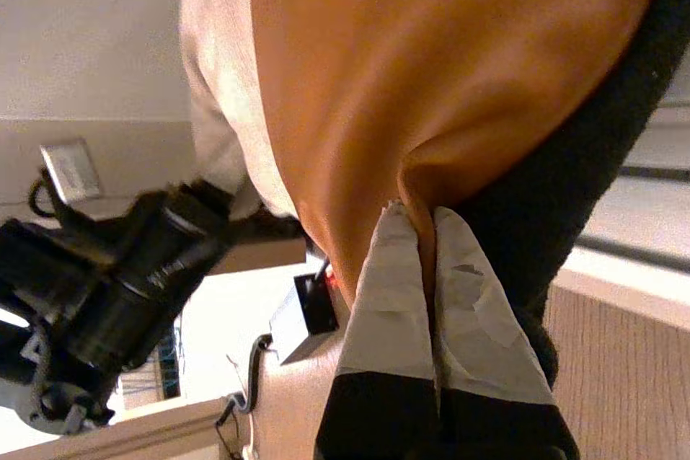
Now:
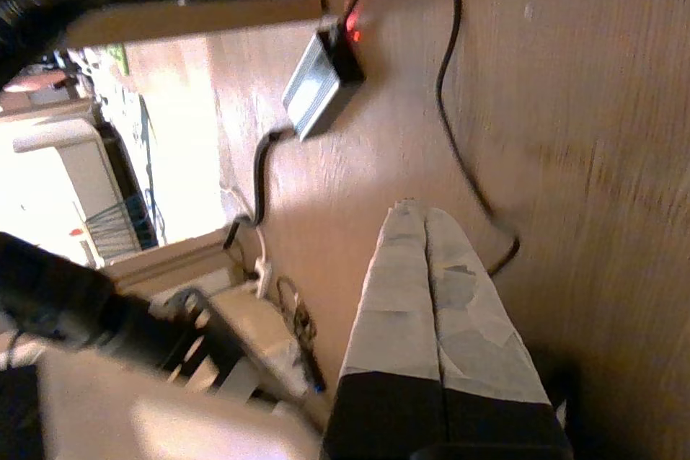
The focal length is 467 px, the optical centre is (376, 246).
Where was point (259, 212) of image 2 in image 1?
[252, 402]
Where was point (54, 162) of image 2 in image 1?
hidden
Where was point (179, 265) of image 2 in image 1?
[160, 447]
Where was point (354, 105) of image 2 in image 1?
[330, 344]
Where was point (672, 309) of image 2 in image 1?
out of view
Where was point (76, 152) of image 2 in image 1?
hidden
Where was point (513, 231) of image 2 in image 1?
out of view
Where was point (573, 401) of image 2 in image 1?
out of view
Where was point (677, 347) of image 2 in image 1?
out of view
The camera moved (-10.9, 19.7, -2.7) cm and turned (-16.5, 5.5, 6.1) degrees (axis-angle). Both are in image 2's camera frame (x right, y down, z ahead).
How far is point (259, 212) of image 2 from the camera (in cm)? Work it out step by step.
Match in image 1: (252, 402)
Lens distortion: small
With the camera's turn undone = (252, 402) rotated by (16.5, -5.5, -6.1) degrees = (221, 279)
Shift in y = 279 - 212 = 67 px
Pixels from centre = 279 - 246 = 33 px
Depth = (focal length * move down - pixels from centre * move ahead) / shift = (467 * 19.7 - 33 * (-2.7)) / 67 = (9199.9 - (-89.1)) / 67 = 9289 / 67 = 138.6 cm
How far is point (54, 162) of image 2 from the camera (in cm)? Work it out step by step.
Match in image 1: hidden, so can't triangulate
Depth by eye ≈ 321.2 cm
